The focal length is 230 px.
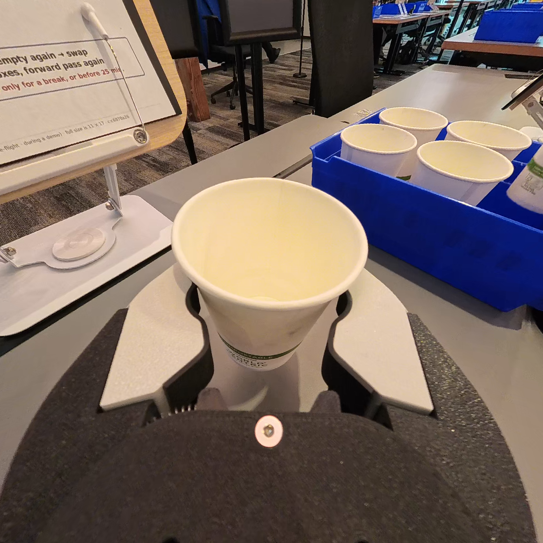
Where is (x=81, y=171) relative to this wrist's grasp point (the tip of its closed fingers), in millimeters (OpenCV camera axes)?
(-167, -81, 57)

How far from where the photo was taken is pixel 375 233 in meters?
0.299

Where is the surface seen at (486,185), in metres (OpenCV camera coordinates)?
(0.210, -0.084, 0.223)

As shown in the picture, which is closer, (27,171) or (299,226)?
(299,226)

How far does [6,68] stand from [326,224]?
0.823 ft

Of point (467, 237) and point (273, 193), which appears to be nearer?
point (273, 193)

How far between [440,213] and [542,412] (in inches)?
7.47

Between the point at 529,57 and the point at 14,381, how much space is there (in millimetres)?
2101

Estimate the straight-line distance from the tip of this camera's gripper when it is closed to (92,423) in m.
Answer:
0.109

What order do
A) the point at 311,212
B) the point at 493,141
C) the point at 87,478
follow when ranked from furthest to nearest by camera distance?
the point at 493,141, the point at 311,212, the point at 87,478

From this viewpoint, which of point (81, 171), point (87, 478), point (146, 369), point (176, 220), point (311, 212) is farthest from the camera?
point (81, 171)

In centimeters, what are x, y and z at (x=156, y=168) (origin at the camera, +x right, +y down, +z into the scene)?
(-98.1, -88.4, 194.9)

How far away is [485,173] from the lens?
24.7cm

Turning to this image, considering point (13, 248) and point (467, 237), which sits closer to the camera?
point (467, 237)

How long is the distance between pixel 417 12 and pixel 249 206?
5712mm

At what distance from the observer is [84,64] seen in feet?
0.616

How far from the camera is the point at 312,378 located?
8.22 inches

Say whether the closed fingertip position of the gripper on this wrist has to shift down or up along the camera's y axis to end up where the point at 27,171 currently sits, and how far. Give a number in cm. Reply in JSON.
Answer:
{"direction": "up", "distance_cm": 6.6}

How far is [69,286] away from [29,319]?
0.155ft

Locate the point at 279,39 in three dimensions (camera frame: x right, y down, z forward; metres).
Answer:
(0.023, -0.671, 0.660)

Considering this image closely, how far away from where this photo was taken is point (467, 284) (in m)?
0.257

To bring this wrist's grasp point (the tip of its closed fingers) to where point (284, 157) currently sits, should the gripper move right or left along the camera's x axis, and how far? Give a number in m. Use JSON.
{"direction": "right", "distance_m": 0.030}

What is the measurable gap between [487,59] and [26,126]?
197.6cm

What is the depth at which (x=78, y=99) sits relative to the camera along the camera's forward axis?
0.621 ft

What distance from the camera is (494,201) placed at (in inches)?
12.96

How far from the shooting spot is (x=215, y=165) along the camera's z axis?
1.546 ft

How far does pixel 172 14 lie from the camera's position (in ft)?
2.227
